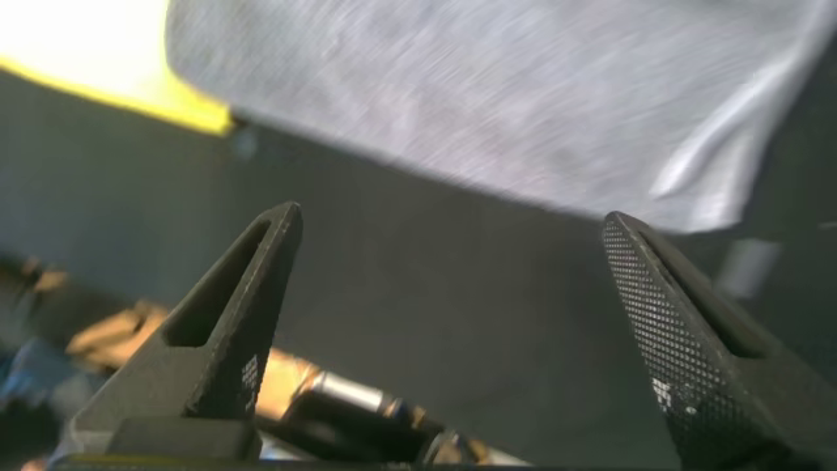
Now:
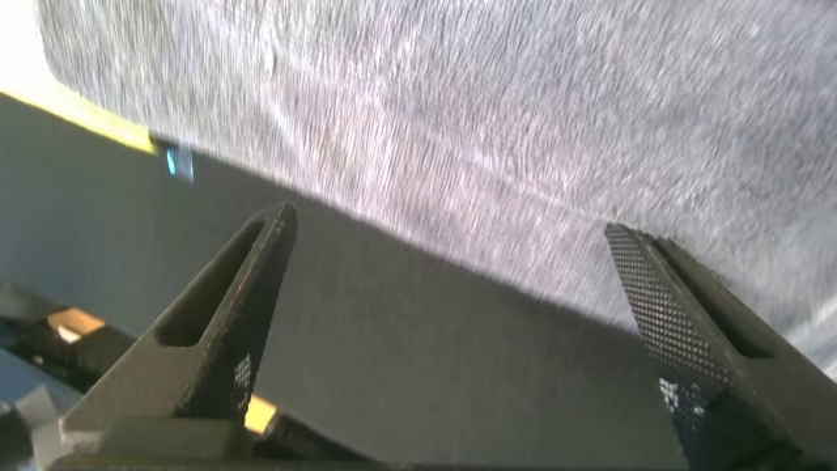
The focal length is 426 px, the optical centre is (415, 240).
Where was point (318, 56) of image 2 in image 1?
[369, 42]
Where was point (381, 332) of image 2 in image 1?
[401, 264]
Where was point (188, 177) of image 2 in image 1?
[252, 149]
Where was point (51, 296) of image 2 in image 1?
[103, 275]
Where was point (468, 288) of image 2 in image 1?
[471, 214]
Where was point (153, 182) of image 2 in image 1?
[221, 156]
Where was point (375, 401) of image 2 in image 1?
[394, 331]
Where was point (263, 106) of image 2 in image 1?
[326, 79]
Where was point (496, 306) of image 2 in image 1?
[492, 227]
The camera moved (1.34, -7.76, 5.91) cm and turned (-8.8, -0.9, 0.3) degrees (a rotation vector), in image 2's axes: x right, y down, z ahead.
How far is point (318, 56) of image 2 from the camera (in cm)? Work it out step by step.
Match in image 1: (369, 42)
Lens distortion: small
Without the rotation = (369, 42) rotated by (8.8, 0.9, -0.3) degrees = (371, -44)
Disparity in y = -44 - 56 = -100 px
Pixels from centre = -44 - 240 = -284 px
Depth = (focal length × move down - pixels from centre × move ahead) / disparity = (426 × (-7.76) - (-284) × 5.91) / (-100) = (-3305.76 - (-1678.44)) / (-100) = -1627.32 / (-100) = 16.3 cm
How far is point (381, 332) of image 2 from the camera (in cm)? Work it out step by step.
Match in image 1: (401, 264)
Lens distortion: small
Without the rotation = (401, 264) rotated by (8.8, 0.9, -0.3) degrees = (408, 198)
Disparity in y = 198 - 332 = -134 px
Pixels from centre = 198 - 240 = -42 px
Depth = (focal length × move down - pixels from centre × move ahead) / disparity = (426 × (-7.76) - (-42) × 5.91) / (-134) = (-3305.76 - (-248.22)) / (-134) = -3057.54 / (-134) = 22.8 cm
